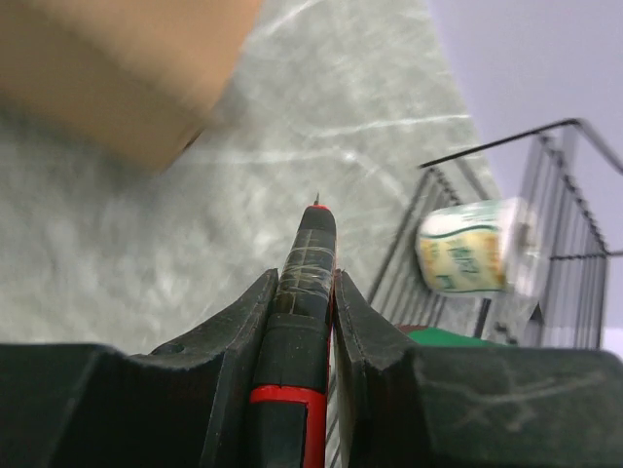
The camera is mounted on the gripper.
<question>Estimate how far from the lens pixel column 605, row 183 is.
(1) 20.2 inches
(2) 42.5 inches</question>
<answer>1</answer>
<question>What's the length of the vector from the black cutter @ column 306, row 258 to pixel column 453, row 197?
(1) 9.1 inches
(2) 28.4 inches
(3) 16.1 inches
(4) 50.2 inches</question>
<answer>3</answer>
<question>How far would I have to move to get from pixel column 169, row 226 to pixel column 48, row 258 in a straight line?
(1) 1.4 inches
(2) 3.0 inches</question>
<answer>2</answer>
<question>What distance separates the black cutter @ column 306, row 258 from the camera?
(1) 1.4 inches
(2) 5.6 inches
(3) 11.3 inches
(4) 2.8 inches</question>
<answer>2</answer>
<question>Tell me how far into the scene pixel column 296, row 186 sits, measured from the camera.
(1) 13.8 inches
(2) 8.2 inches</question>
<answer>1</answer>
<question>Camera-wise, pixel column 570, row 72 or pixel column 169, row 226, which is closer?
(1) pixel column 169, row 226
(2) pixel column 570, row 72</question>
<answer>1</answer>
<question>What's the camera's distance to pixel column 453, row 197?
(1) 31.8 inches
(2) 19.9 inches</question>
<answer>2</answer>
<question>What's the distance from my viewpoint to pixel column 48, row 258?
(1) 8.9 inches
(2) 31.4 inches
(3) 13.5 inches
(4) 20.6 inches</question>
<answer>1</answer>
